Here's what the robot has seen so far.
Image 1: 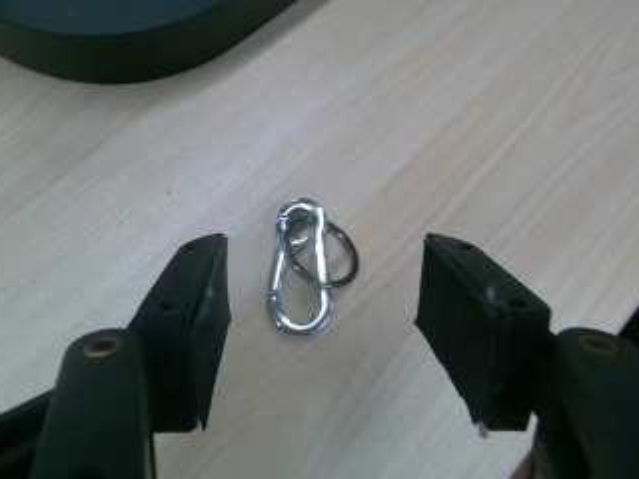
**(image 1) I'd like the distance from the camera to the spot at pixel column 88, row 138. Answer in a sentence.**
That's 15.2 centimeters.

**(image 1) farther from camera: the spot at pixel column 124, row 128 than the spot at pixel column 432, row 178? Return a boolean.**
False

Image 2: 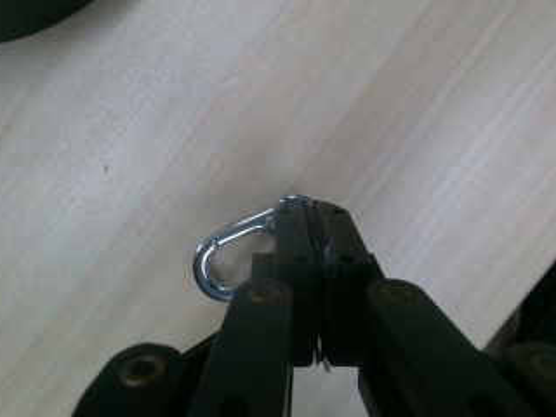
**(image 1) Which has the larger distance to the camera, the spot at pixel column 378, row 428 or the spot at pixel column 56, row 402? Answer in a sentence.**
I think the spot at pixel column 378, row 428.

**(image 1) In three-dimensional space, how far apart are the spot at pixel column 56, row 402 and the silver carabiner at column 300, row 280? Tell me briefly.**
Estimated: 11.0 centimeters.

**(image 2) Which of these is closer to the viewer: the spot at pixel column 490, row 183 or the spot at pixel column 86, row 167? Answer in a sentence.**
The spot at pixel column 86, row 167 is closer.

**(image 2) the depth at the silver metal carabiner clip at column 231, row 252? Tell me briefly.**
About 13.5 centimeters from the camera.

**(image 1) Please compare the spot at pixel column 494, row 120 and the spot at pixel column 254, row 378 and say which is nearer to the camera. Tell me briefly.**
Should be the spot at pixel column 254, row 378.

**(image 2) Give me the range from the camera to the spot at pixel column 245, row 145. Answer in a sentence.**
It's about 12.9 centimeters away.

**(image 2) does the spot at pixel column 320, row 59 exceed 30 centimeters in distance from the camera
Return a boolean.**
False

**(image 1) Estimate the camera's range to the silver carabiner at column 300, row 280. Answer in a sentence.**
That's 16.0 centimeters.

